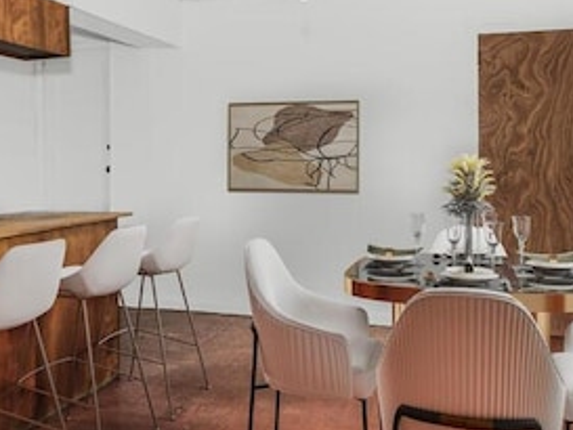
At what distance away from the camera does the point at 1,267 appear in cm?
247

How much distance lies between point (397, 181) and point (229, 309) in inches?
67.2

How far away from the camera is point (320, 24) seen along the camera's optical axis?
18.0 feet

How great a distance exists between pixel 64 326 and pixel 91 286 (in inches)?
26.4

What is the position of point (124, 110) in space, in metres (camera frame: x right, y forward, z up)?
(-1.36, 6.00, 0.89)

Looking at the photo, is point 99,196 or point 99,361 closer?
point 99,361

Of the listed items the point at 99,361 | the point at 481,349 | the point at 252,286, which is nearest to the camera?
the point at 481,349

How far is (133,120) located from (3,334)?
3.09 m

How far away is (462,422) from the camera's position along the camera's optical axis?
183 cm

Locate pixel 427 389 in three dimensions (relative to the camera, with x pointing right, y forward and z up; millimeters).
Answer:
(356, 1866, -436)

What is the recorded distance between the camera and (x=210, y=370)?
4401mm

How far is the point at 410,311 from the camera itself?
71.7 inches

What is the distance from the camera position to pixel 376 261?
331 centimetres

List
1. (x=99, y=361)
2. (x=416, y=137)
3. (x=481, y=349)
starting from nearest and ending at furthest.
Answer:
(x=481, y=349)
(x=99, y=361)
(x=416, y=137)

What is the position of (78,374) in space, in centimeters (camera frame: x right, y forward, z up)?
(-108, 382, -82)

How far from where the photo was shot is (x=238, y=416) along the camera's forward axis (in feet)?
11.9

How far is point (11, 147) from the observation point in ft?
19.3

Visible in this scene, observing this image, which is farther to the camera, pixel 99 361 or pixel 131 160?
pixel 131 160

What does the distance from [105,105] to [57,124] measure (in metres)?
0.48

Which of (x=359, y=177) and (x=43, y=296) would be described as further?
(x=359, y=177)

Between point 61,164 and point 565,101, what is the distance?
409 cm

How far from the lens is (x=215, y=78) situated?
19.0ft

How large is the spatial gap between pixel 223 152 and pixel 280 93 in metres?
0.66
